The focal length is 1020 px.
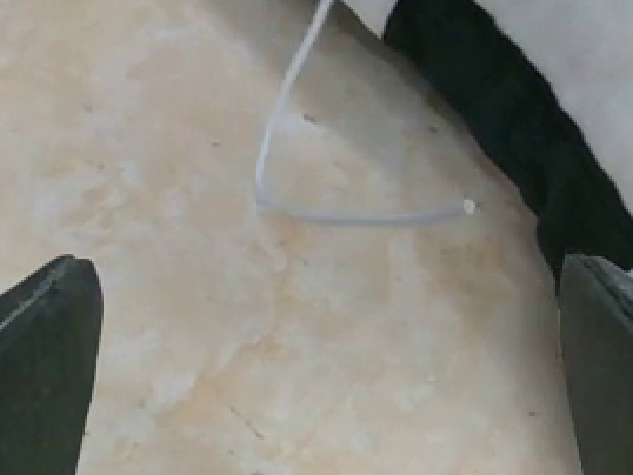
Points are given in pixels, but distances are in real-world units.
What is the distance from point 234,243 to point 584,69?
0.15 metres

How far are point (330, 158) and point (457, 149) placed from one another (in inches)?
2.30

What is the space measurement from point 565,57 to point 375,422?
5.88 inches

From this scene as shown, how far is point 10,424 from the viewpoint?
11.0cm

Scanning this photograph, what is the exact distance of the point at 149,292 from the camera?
0.39 meters

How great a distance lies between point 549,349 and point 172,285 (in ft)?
0.49

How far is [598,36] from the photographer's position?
34.4cm

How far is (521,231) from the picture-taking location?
0.43 m

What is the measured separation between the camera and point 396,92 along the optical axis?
45.8cm

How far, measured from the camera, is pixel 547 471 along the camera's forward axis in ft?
1.25

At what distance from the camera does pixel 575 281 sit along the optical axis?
14.1 centimetres

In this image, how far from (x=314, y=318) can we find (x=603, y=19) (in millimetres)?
154

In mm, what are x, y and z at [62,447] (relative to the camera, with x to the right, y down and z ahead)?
(-32, 26, 131)

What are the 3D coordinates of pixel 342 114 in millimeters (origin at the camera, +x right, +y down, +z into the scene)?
(12, -55, 446)

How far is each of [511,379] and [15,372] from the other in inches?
12.17

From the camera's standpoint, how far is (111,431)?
1.173 feet

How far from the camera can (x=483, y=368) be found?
0.40m

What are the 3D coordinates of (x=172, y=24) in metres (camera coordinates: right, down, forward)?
(-0.064, -0.096, 0.452)
